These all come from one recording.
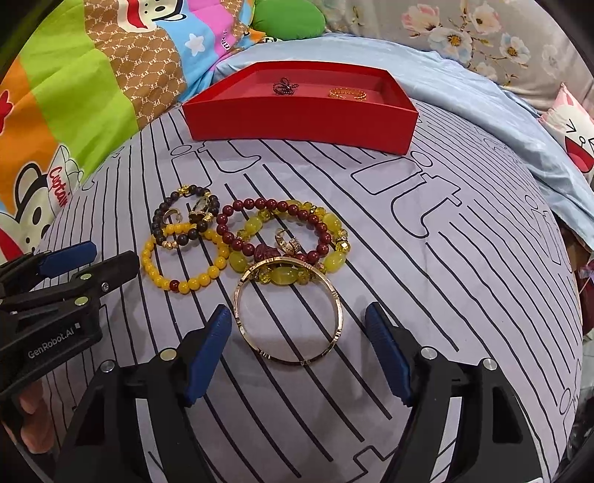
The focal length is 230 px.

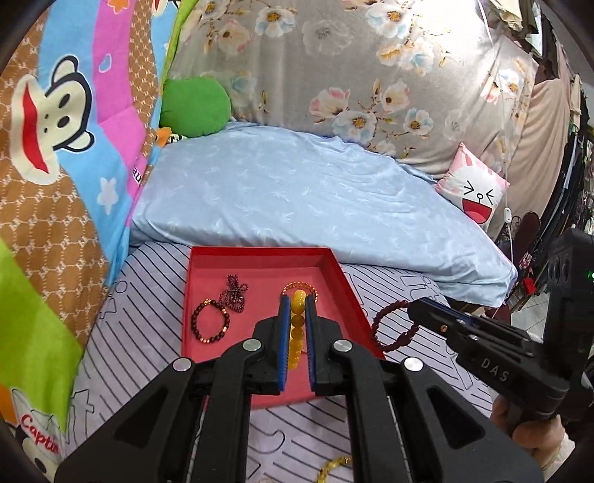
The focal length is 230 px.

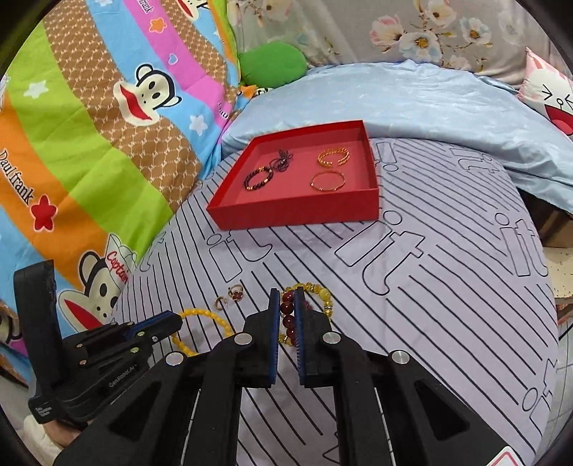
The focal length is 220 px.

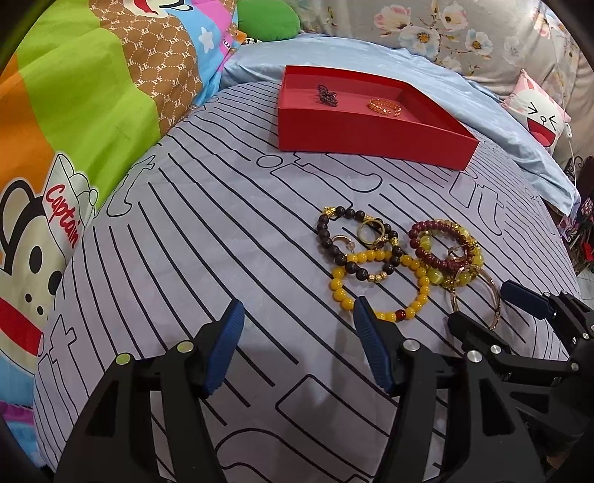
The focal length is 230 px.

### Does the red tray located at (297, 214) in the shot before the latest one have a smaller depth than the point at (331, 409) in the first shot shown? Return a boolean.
false

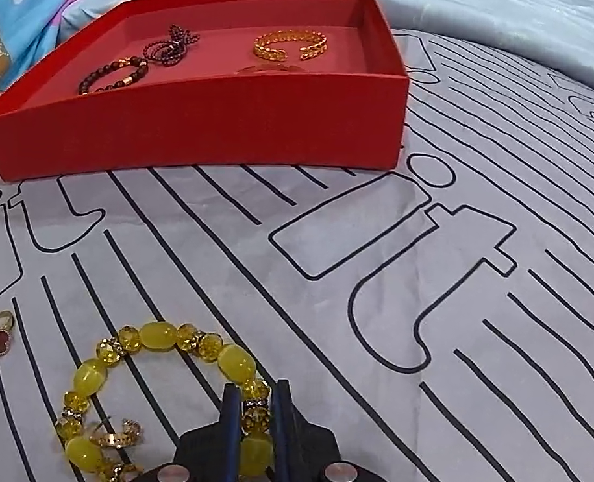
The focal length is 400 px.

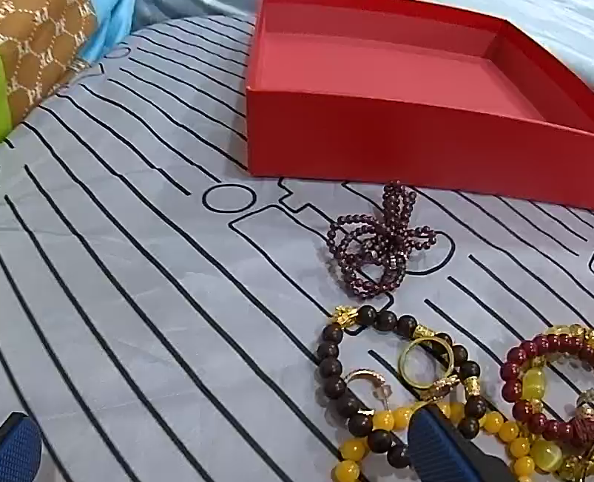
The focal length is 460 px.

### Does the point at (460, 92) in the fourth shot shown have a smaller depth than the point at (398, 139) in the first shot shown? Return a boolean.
false

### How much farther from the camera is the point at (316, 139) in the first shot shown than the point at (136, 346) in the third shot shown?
7.8 centimetres

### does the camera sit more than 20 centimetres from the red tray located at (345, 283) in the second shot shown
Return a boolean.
true

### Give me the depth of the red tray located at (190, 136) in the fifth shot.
18.3 centimetres

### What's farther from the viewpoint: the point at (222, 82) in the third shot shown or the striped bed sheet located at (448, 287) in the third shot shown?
the point at (222, 82) in the third shot shown

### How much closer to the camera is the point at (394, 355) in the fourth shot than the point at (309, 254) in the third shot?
19.6 centimetres

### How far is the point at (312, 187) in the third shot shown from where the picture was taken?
34.8 centimetres

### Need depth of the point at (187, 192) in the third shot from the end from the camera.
18.4 centimetres

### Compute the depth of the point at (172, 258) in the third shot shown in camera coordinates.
34.0 centimetres

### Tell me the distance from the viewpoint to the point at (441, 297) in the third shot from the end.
13.8 centimetres

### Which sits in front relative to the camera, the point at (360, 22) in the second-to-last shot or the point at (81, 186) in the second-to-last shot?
the point at (81, 186) in the second-to-last shot

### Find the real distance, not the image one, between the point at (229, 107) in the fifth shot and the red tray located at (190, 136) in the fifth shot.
2.6 centimetres

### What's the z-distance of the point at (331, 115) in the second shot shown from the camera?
97.3 centimetres

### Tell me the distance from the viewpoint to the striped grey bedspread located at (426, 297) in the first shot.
12.3 centimetres

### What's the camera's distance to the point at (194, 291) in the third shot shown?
28.3 centimetres

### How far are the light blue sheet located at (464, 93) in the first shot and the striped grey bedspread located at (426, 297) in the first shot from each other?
52.4 centimetres

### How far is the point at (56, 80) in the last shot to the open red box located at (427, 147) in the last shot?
28.3 centimetres

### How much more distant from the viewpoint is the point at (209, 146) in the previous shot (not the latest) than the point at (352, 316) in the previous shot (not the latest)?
4.9 centimetres

